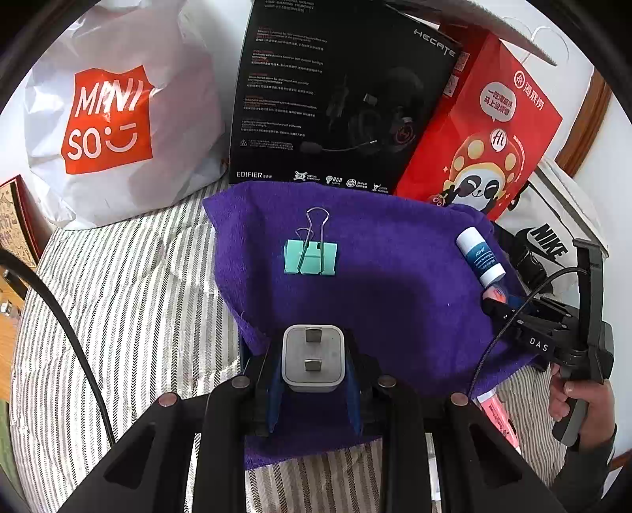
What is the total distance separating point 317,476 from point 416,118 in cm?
33.4

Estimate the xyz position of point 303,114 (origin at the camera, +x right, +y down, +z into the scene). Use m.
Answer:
(-0.008, -0.154, 0.198)

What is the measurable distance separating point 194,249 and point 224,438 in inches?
7.05

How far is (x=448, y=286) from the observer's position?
23.3cm

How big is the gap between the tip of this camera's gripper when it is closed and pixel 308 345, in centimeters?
3.3

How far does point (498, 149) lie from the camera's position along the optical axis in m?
0.22

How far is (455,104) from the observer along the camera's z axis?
7.02 inches

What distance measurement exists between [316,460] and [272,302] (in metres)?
0.12

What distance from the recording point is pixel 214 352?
0.493 feet

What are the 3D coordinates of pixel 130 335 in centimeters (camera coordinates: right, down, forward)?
(-13.3, 4.5, 13.8)

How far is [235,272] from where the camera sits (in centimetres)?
14.6

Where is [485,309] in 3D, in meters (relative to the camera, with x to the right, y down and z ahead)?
(0.196, 0.040, 0.222)

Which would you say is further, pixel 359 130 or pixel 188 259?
pixel 359 130

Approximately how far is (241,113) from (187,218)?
11.5 centimetres

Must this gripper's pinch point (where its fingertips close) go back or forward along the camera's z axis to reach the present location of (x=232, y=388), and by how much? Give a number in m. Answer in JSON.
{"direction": "back", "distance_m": 0.060}

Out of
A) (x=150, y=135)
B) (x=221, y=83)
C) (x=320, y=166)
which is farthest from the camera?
(x=320, y=166)

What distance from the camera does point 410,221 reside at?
0.26 meters

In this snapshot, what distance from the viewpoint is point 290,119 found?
0.20m

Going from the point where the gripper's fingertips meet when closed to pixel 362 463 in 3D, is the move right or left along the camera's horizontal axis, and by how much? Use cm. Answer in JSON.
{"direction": "right", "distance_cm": 3.4}

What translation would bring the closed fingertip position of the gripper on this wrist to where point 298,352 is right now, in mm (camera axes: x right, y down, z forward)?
(-5, -2, -34)

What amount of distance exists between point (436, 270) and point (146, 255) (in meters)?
0.29

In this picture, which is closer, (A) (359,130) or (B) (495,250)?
(A) (359,130)

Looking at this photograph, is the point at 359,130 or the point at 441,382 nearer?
the point at 441,382

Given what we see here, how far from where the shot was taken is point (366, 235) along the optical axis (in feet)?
0.80

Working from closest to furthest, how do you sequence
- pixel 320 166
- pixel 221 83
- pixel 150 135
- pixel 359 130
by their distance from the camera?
pixel 150 135, pixel 221 83, pixel 359 130, pixel 320 166

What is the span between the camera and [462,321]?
0.689ft

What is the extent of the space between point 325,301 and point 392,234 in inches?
4.83
